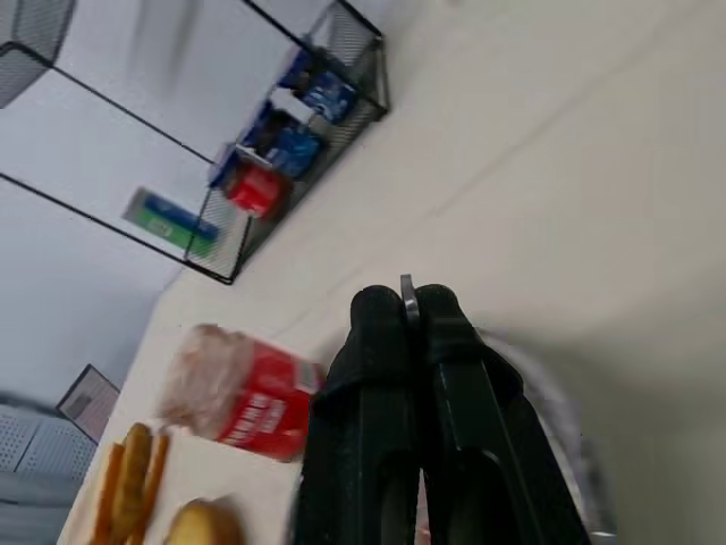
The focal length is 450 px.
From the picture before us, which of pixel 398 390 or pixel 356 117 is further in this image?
pixel 356 117

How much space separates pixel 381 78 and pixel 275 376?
0.337m

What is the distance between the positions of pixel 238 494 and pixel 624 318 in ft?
0.872

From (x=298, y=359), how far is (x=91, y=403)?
3.750ft

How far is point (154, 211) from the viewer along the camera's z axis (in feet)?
2.120

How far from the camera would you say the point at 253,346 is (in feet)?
0.767

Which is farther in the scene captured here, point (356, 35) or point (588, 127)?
point (356, 35)

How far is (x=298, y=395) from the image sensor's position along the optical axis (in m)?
0.235

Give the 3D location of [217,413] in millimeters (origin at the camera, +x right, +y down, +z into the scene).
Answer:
(-69, 69, 219)

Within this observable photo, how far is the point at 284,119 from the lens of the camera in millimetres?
459

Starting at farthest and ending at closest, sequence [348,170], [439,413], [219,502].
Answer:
[348,170] → [219,502] → [439,413]

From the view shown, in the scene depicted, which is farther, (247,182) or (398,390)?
(247,182)

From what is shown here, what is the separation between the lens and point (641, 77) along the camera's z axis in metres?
0.196

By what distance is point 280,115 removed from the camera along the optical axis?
0.459 m

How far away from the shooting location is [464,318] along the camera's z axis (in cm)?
8.1

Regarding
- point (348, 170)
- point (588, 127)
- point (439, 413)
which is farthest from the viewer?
point (348, 170)

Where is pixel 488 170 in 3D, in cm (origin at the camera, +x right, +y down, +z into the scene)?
(7.3, -5.7, 25.2)

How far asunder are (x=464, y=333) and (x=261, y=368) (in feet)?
0.560

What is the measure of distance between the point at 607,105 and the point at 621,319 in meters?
0.116

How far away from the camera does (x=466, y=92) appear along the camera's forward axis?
0.310 metres

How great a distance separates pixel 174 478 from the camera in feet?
1.352

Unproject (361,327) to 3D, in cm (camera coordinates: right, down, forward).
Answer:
(0.1, 1.0, 7.9)

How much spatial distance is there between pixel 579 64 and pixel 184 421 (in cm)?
27.3
